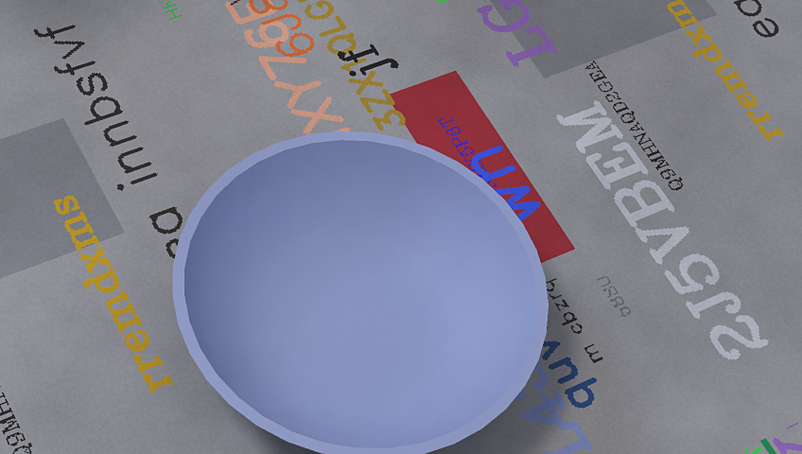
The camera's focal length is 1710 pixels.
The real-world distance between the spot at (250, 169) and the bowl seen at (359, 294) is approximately 2 inches.
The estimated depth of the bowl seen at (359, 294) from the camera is 18 inches.
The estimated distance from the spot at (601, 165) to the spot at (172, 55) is 5 inches.
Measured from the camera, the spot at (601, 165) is 20 inches away.
